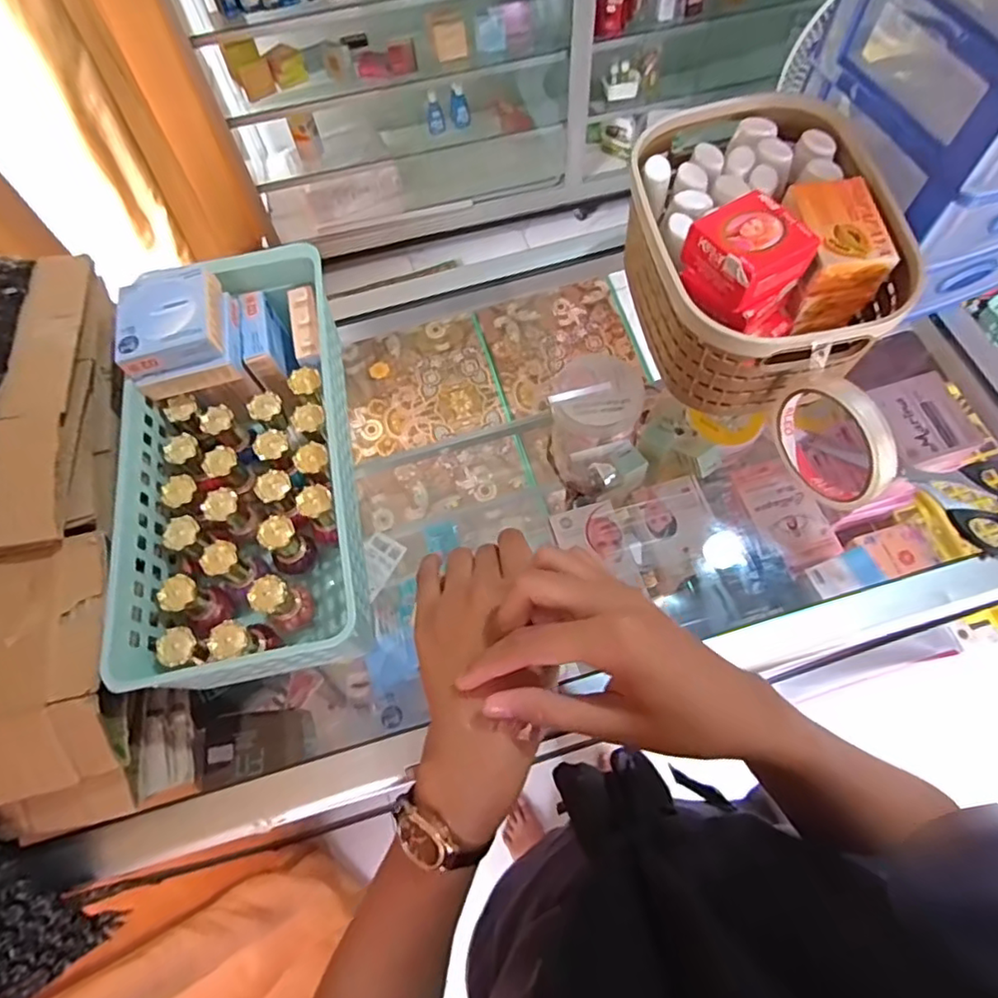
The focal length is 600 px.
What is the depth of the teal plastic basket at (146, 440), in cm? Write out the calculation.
Opposite edges: (211, 261), (257, 678)
True size ≈ 28.5 cm
Apparent size = √((257 - 211)² + (678 - 261)²) = 420 px
Distance from the camera = focal length × true size / apparent size = 600 × 28.5 / 420 = 40.7 cm
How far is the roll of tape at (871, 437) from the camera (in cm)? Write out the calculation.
Opposite edges: (790, 389), (881, 494)
True size ≈ 9.1 cm
Apparent size = √((881 - 790)² + (494 - 389)²) = 139 px
Distance from the camera = focal length × true size / apparent size = 600 × 9.1 / 139 = 39.3 cm
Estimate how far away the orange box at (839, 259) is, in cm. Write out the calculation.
Opposite edges: (840, 179), (840, 328)
True size ≈ 10.4 cm
Apparent size = 328 - 179 = 149 px
Distance from the camera = focal length × true size / apparent size = 600 × 10.4 / 149 = 41.9 cm
